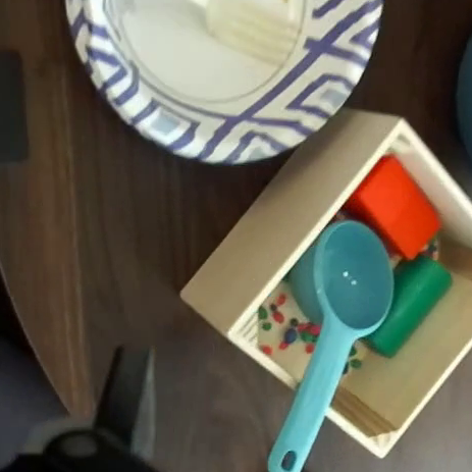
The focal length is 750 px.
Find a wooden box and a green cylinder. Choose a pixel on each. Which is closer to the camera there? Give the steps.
Wooden box: pixel (257, 243), depth ~ 37.4 cm
Green cylinder: pixel (413, 307), depth ~ 43.1 cm
Compare the depths: 37.4 < 43.1
Closer: wooden box
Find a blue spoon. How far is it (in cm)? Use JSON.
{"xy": [313, 395], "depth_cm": 37.1}
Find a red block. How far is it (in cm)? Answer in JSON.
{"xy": [395, 207], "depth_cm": 39.7}
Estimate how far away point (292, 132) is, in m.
0.354
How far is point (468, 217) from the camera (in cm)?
38.9
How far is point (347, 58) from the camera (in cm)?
35.8
